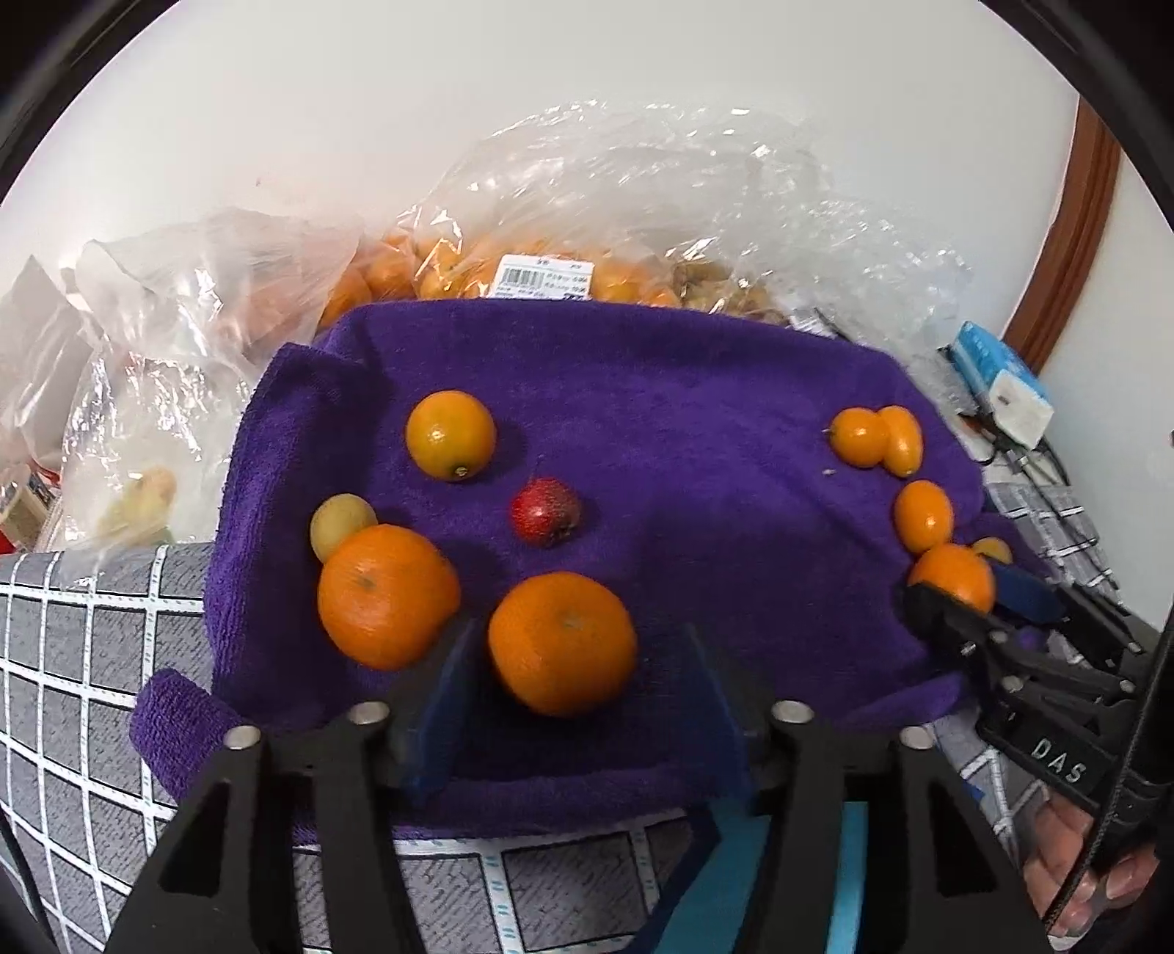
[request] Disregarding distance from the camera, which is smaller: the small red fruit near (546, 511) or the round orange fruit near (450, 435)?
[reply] The small red fruit.
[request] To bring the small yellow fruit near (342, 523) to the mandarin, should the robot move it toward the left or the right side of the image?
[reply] Right.
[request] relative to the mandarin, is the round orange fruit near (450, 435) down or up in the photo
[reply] Up.
